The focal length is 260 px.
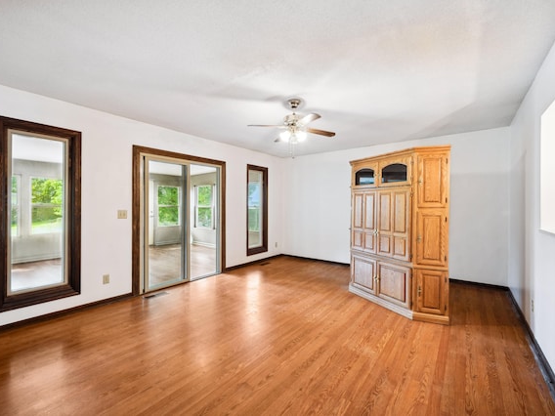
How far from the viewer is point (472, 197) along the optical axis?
470 cm

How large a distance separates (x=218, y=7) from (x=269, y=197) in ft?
16.9

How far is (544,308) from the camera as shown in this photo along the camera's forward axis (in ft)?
8.04

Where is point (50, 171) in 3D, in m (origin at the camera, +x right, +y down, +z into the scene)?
(-2.94, -0.47, 3.27)

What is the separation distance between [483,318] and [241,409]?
3.24 metres

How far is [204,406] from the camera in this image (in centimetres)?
182

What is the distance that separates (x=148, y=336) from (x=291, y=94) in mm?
3110

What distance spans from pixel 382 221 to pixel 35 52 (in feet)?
13.7

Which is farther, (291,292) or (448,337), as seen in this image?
(291,292)

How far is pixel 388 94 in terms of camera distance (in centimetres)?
303

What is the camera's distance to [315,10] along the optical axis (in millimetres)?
1694

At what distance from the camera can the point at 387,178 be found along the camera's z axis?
3.85m

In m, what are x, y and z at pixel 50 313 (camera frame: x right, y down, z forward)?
(-2.80, 1.30, 3.11)

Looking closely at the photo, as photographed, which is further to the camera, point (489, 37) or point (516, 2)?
point (489, 37)

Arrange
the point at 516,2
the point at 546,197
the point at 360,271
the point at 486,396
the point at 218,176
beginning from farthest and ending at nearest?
the point at 218,176 → the point at 360,271 → the point at 546,197 → the point at 486,396 → the point at 516,2

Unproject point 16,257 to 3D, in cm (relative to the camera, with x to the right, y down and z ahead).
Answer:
(-310, 58, 298)

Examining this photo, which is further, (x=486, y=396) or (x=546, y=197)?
(x=546, y=197)

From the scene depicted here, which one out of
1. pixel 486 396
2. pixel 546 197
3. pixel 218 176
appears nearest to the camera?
pixel 486 396

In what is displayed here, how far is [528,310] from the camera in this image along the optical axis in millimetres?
3083

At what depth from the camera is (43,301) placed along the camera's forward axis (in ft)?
10.0

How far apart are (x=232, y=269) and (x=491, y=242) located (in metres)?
4.79

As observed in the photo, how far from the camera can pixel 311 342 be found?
271 cm

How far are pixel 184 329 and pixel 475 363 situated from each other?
2885 mm
